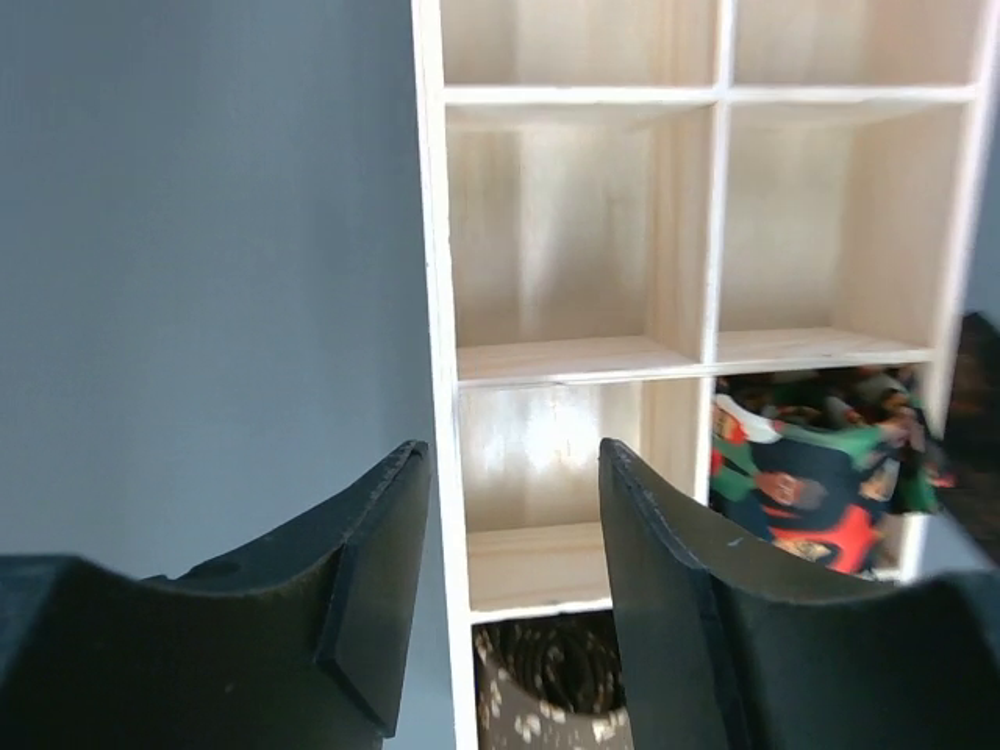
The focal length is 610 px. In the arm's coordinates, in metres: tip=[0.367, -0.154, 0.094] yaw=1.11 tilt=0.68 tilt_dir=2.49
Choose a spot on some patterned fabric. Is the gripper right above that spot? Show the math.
Patterned fabric: pixel (824, 452)
Going straight down, the gripper lands at: (482, 383)
Error right in the picture ≈ 0.086 m
Error up in the picture ≈ -0.004 m
Picture right, in the arm's axes = (cos(yaw), sin(yaw)) = (cos(1.11), sin(1.11)) = (0.445, 0.896)
Picture up, in the arm's axes = (-sin(yaw), cos(yaw)) = (-0.896, 0.445)
Move = error right * picture right + error up * picture up = 0.086 * (0.445, 0.896) + (-0.004) * (-0.896, 0.445) = (0.042, 0.075) m
Goal = tip + move = (0.367, -0.154) + (0.042, 0.075) = (0.409, -0.079) m
Distance to move = sqrt(0.042^2 + 0.075^2) = 0.086 m
Lined up (within 0.02 m)? 0.086 >= 0.02, so no
